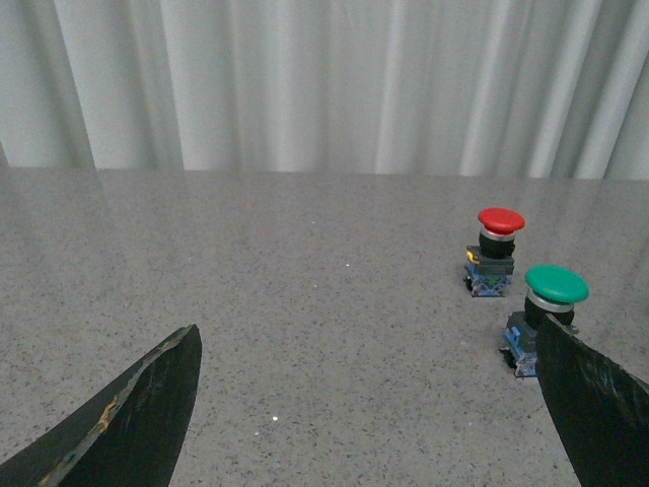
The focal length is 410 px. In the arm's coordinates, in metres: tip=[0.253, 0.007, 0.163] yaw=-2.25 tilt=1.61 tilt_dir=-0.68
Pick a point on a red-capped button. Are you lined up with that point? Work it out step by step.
Red-capped button: at (496, 251)
Where the gripper would land if lowered straight down: below the image
Offset right in the image ~ 0.143 m
Offset up in the image ~ 0.229 m
Image right, in the arm's axes = (cos(yaw), sin(yaw)) = (cos(-2.25), sin(-2.25)) = (-0.628, -0.778)
Image up, in the arm's axes = (-sin(yaw), cos(yaw)) = (0.778, -0.628)
Move = offset right * image right + offset up * image up = 0.143 * (-0.628, -0.778) + 0.229 * (0.778, -0.628) = (0.088, -0.255) m
Target = tip + move = (0.253, 0.007) + (0.088, -0.255) = (0.341, -0.248) m
Length of the move = sqrt(0.088**2 + (-0.255)**2) = 0.270 m
Lined up (within 0.02 m)? 0.270 >= 0.02, so no
